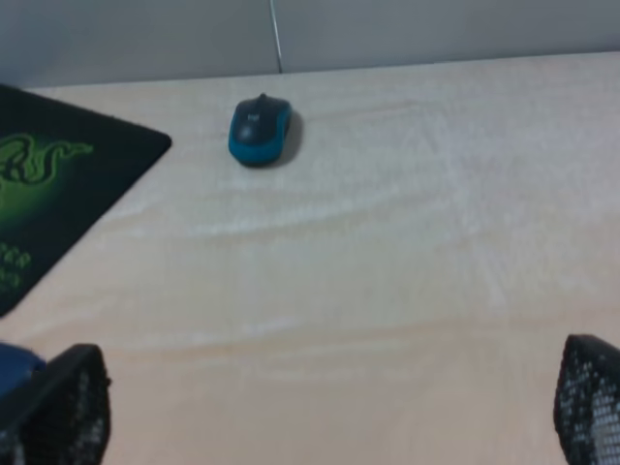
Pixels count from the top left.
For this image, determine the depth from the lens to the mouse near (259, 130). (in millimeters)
Roughly 550 millimeters from the viewpoint.
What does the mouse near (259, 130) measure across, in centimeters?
It's about 5.5 centimeters across.
